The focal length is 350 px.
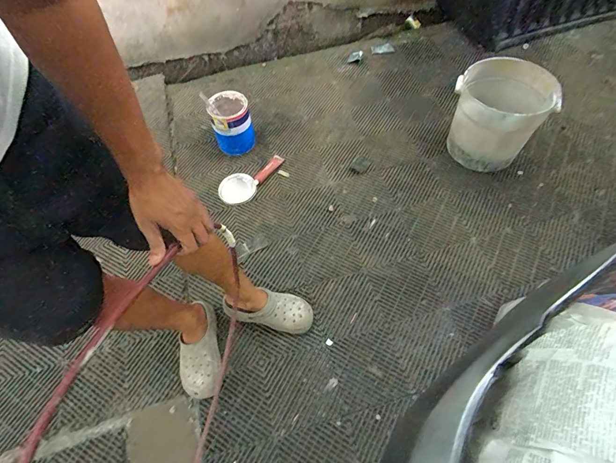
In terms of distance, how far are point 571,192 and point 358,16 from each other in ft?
5.76

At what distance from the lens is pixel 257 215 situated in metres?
1.35

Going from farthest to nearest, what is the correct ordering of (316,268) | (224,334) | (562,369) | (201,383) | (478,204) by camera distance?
1. (478,204)
2. (316,268)
3. (224,334)
4. (201,383)
5. (562,369)

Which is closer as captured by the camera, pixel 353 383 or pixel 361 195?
pixel 353 383

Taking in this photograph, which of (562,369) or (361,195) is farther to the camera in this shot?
(361,195)

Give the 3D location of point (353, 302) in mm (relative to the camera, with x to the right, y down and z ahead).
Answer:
(151, 235, 1159)

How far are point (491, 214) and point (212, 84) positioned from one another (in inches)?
57.32

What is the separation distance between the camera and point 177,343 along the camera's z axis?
1125mm

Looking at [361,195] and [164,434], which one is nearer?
[164,434]

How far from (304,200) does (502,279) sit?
0.77 meters

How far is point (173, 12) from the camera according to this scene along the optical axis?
1725 millimetres

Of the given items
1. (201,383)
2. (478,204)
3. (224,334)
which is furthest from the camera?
(478,204)

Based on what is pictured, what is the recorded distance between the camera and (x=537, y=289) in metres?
1.18

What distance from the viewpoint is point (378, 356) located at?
105.3cm

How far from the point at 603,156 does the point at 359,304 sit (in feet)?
2.95

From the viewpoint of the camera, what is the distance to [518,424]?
1.169 feet

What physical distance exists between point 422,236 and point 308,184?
1.624 ft

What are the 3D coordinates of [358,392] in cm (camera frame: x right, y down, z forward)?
(14.6, 46.7, 100.9)

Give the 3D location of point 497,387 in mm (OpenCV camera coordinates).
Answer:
(227, 187, 417)

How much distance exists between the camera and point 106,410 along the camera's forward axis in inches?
40.43

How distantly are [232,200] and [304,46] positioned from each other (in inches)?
49.20

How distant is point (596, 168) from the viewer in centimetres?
113.5

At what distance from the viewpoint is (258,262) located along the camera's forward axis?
1.23 meters
